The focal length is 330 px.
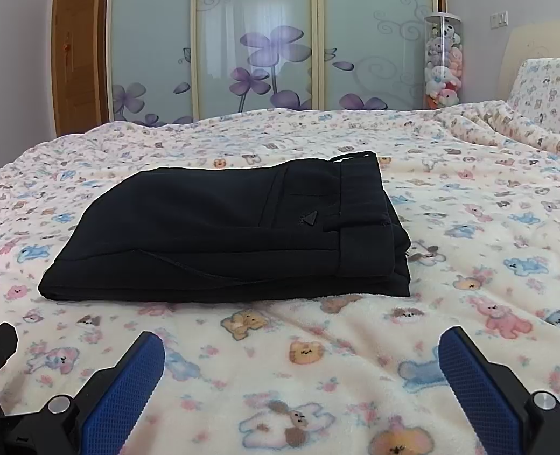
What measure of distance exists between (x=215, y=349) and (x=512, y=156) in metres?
0.733

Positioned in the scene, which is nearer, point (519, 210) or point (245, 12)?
point (519, 210)

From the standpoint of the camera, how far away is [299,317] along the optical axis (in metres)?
0.225

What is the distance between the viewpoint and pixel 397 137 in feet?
2.824

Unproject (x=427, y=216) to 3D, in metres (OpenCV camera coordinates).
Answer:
(0.173, -0.014, 0.364)

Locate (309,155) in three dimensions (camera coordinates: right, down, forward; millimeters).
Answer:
(61, -149, 679)

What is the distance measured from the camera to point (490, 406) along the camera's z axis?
0.064 meters

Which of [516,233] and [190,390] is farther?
[516,233]

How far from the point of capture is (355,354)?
0.189m

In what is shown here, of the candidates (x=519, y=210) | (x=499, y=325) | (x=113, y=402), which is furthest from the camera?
(x=519, y=210)

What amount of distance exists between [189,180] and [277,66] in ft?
6.572

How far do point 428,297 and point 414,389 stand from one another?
9.3 cm

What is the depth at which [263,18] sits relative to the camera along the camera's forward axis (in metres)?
1.949

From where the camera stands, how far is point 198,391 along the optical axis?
0.164 metres

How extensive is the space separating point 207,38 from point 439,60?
154.6cm

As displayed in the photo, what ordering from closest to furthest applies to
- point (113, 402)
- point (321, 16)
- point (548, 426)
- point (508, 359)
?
point (548, 426), point (113, 402), point (508, 359), point (321, 16)

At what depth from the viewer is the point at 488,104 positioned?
3.208 ft

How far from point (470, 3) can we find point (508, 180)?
181.6cm

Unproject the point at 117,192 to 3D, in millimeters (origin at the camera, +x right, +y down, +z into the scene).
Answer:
(-199, -44, 373)

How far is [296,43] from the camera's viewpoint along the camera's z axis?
6.591 feet

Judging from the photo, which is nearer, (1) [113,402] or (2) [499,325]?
(1) [113,402]

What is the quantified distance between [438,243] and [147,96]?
2445mm

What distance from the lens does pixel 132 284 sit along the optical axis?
0.244 meters
